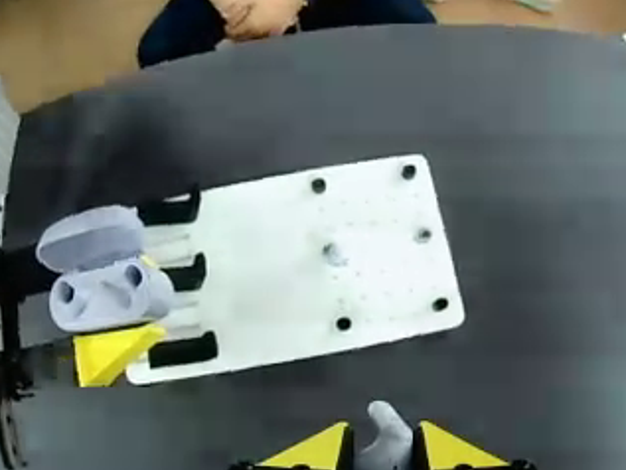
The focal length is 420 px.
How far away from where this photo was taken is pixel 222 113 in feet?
1.35

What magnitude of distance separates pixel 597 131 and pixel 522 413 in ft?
1.04

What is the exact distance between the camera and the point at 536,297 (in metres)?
0.33

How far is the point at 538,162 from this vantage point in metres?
0.37

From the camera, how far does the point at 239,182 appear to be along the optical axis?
384 mm

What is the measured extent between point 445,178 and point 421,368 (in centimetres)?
17.3

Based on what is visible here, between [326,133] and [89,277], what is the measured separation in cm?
28.7

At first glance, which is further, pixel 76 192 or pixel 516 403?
pixel 76 192

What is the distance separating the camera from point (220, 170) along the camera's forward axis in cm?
39.0

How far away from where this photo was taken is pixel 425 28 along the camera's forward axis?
43.0 centimetres

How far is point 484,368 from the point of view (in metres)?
0.32

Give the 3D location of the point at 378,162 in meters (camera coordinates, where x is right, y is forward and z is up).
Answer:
(0.057, 0.371, 0.065)

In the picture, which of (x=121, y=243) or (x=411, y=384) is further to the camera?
(x=411, y=384)

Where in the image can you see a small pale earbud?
(386, 443)

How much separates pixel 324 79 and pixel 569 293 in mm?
320

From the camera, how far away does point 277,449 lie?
312 millimetres

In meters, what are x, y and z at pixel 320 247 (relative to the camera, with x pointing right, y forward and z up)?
(0.007, 0.352, -0.011)
